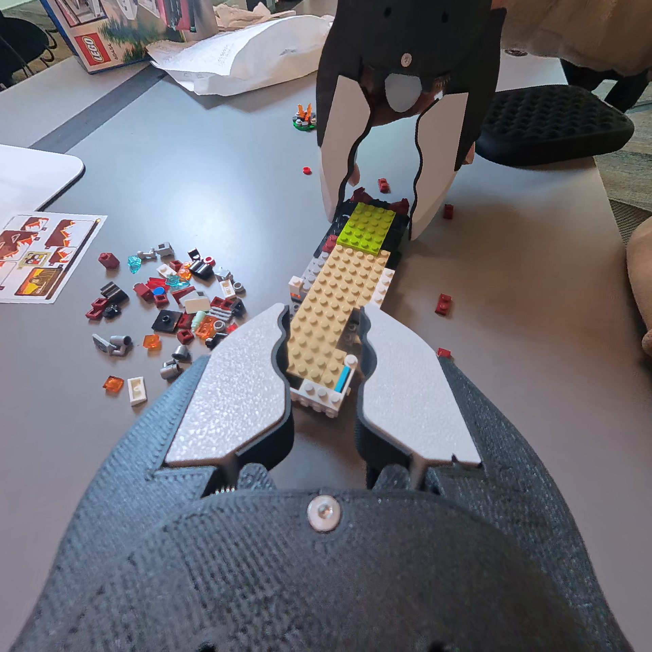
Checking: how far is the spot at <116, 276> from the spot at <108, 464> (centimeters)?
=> 20.7 centimeters
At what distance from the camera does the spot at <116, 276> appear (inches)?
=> 8.5 inches
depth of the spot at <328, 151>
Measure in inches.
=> 7.7 inches
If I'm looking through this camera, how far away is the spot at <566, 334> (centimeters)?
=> 18.9 centimeters
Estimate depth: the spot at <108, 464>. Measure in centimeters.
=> 6.1 centimeters
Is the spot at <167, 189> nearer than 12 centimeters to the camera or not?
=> no
